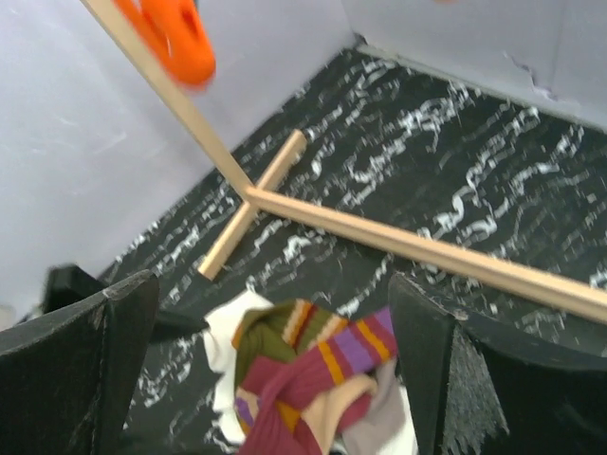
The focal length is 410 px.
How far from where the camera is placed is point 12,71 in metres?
0.516

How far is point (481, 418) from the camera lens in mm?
79

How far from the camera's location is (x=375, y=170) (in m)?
0.590

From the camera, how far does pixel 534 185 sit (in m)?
0.486

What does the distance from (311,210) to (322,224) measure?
0.080ft

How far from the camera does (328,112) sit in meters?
0.696

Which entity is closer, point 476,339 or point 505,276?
point 476,339

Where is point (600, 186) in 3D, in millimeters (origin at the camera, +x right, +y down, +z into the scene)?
(326, -45, 456)

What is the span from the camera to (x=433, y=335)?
0.103m

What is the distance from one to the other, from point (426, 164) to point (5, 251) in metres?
0.642

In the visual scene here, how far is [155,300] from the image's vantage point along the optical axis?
14.4 cm

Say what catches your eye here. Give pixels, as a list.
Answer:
- orange peg [179, 37]

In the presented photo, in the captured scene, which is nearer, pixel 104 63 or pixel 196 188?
pixel 104 63

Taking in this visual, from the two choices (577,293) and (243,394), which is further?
(243,394)

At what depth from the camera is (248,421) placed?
0.408 m

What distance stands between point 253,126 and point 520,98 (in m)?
0.428

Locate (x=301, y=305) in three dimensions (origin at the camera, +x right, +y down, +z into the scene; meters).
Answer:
(-0.003, 0.093, 0.488)

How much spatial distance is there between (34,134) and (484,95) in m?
0.637
